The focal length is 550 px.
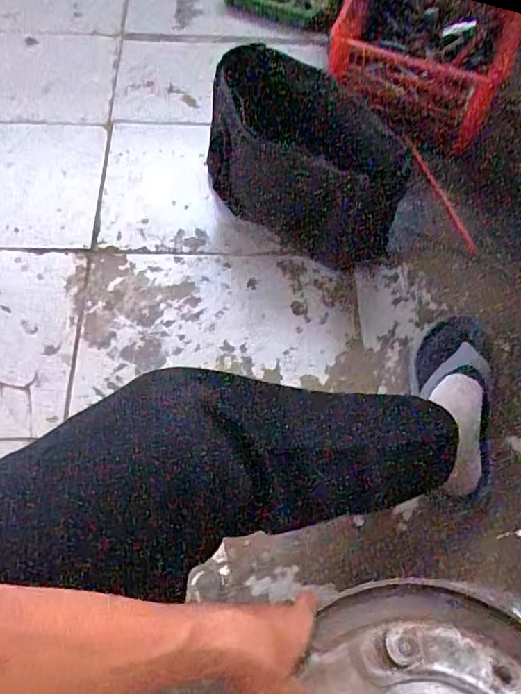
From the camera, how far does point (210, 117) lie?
37.58 inches

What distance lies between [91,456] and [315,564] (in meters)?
0.40

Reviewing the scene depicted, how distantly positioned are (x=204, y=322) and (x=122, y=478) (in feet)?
1.47

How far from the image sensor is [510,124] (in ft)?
2.59

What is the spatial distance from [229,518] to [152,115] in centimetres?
78.6

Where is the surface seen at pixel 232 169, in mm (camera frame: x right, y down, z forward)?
(-44, -275, 855)

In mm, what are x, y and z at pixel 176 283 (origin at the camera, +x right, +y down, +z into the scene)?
(-128, -96, 835)

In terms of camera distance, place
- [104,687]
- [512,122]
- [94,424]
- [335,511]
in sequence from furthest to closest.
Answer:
[512,122] > [335,511] > [94,424] > [104,687]

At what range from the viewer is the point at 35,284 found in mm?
828

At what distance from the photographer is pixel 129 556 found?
0.40 metres

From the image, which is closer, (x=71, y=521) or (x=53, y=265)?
(x=71, y=521)

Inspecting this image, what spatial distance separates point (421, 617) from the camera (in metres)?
0.47

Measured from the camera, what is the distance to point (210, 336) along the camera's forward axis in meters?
0.80

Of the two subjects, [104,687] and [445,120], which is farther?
[445,120]

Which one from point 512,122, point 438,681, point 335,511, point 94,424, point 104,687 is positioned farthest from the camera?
point 512,122

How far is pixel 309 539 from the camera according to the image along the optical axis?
668mm

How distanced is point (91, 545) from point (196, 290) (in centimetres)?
49.5

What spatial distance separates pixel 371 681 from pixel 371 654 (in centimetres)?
1.9

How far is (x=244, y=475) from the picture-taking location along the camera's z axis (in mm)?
433

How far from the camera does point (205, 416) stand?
394 millimetres

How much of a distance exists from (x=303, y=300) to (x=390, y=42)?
403 mm

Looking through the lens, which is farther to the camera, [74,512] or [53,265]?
[53,265]

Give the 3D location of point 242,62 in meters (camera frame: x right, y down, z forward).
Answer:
(-0.026, -0.396, 0.765)
